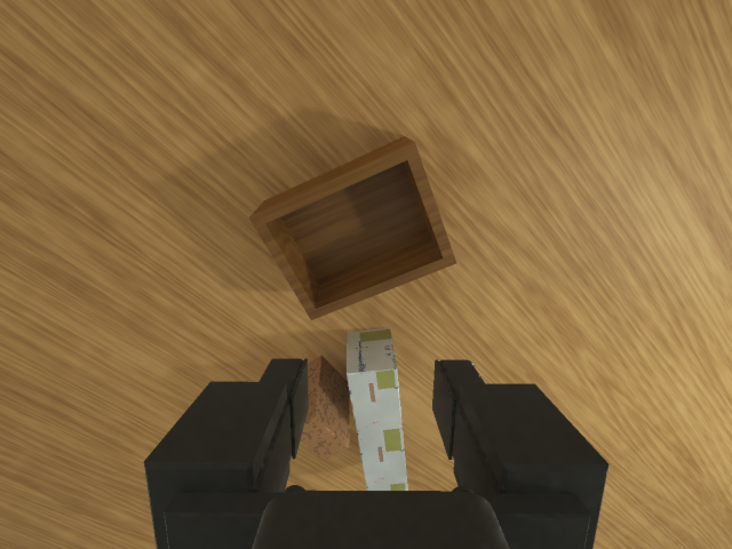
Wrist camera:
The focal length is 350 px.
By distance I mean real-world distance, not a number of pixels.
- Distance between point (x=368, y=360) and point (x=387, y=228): 0.101 m
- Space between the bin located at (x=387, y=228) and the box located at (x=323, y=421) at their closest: 0.064 m
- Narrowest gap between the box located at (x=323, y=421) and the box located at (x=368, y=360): 0.005 m
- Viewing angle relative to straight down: 26 degrees
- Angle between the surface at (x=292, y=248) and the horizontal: 89 degrees
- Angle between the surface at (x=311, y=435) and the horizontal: 0 degrees
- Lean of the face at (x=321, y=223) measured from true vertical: 90 degrees
